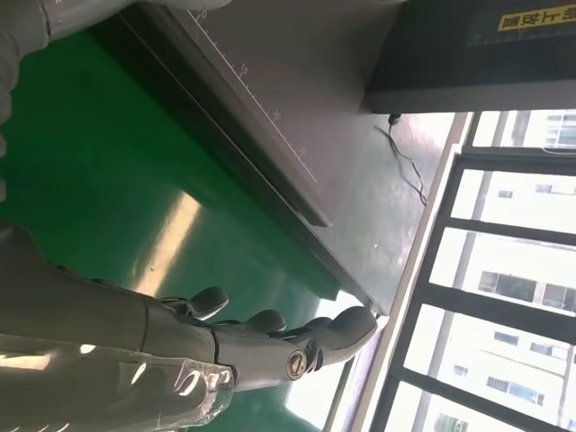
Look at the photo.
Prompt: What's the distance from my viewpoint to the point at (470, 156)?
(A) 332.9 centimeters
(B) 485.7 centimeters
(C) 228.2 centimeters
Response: A

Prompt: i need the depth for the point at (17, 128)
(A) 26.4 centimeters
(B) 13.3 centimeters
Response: A

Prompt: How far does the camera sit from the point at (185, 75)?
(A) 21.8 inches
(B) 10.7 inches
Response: B

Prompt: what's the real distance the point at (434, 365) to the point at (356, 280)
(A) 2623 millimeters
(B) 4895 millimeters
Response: A

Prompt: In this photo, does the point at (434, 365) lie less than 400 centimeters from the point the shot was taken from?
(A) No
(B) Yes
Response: B

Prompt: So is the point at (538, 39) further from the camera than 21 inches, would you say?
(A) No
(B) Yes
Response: A

